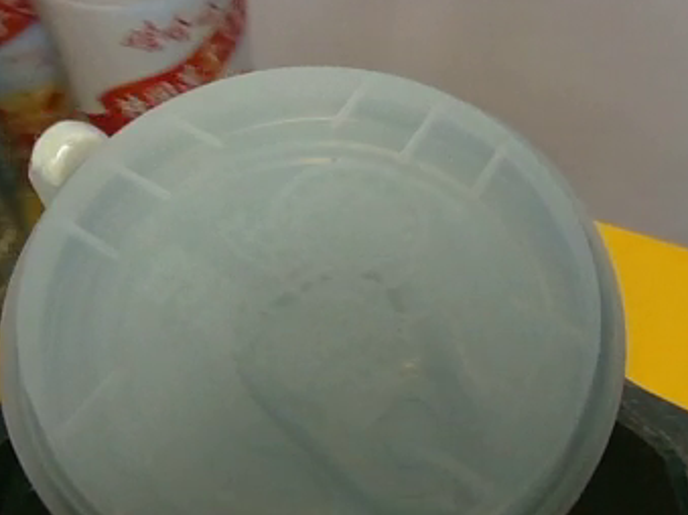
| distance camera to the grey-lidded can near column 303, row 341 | 8.1 cm |
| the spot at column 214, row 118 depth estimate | 9.4 cm |
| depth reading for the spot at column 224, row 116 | 9.4 cm |
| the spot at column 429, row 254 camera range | 8.6 cm |
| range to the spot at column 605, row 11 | 47.4 cm |
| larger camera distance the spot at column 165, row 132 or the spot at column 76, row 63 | The spot at column 76, row 63 |
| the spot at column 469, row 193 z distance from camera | 8.9 cm |
